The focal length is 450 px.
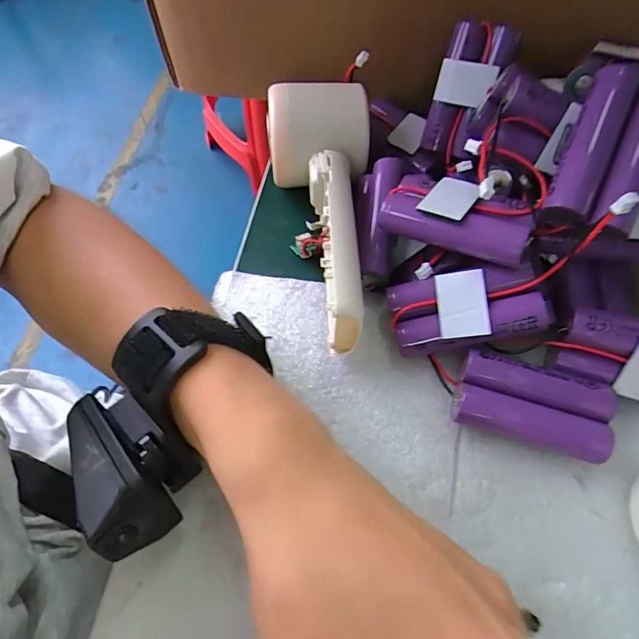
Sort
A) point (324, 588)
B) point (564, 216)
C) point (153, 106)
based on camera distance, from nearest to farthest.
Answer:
point (324, 588), point (564, 216), point (153, 106)

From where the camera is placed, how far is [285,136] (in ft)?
0.82

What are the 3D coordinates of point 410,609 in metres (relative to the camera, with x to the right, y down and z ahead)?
(0.024, 0.077, 0.119)

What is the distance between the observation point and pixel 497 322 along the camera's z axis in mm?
200

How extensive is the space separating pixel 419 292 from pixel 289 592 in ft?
0.46

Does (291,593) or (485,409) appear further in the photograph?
(485,409)

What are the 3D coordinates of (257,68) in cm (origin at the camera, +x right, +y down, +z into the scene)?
(-4.2, -17.2, 30.4)

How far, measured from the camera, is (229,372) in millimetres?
166

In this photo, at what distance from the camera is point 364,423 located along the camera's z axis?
0.21 m

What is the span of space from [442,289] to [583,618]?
144 millimetres

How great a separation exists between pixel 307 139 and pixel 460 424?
0.17 meters

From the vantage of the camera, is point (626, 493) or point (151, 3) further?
point (151, 3)

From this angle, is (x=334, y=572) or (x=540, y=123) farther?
(x=540, y=123)

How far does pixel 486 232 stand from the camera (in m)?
0.19

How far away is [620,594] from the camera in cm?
17.9

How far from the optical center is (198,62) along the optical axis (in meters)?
0.30

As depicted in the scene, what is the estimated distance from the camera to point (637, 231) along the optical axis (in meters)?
0.19

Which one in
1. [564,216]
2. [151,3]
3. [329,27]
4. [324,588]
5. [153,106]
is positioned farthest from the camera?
[153,106]

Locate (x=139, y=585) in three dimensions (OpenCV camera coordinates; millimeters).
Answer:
(-74, 110, 183)

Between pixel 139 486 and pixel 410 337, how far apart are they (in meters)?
0.13

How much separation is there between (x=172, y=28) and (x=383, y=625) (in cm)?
33.2

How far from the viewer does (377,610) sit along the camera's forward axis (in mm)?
119

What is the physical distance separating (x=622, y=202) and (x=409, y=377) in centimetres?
11.2
